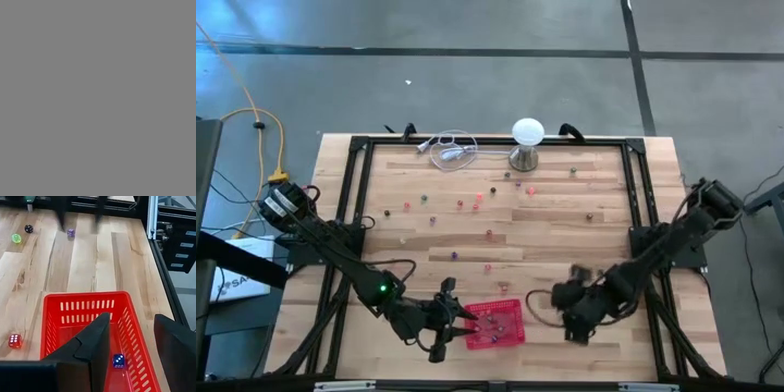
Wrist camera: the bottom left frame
Q: How big is the gap between the gripper tips and the red die at [15, 341]? Tell me briefly.
A: Close to 0.198 m.
Q: How big is the gap between the gripper tips and the blue die at [118, 361]? Tell me briefly.
A: Close to 0.151 m.
Q: How big is the gap between the gripper tips and the basket at [90, 310]? Tell me briefly.
A: Close to 0.170 m.
